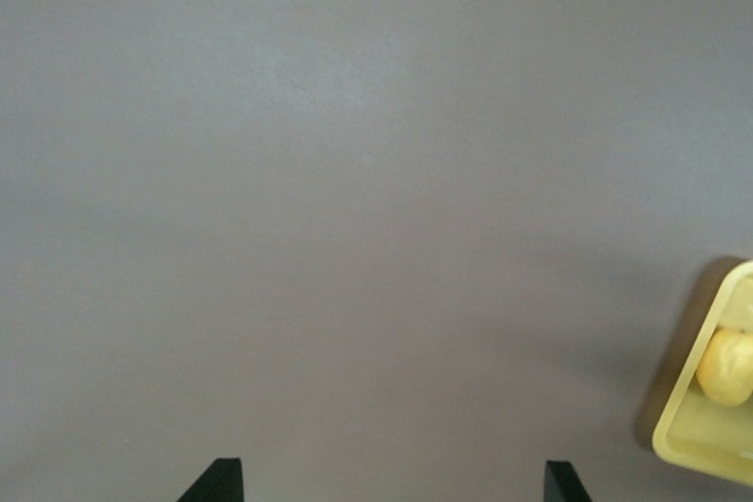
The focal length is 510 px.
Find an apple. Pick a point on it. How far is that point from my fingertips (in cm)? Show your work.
Where the fingertips would meet: pixel (394, 493), depth ≈ 16.4 cm
Apple: pixel (732, 363), depth ≈ 53.4 cm
Forward = object depth − fingertip depth = 53.4 − 16.4 = 37.0 cm
Right of the fingertips ≈ 33.2 cm
Down from the fingertips ≈ 0.5 cm
Total distance = √(forward² + right² + down²) = √(37.0² + 33.2² + 0.5²) = 49.7 cm
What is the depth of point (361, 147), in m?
0.548
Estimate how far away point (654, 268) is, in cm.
55.2
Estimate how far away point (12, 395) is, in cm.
66.9
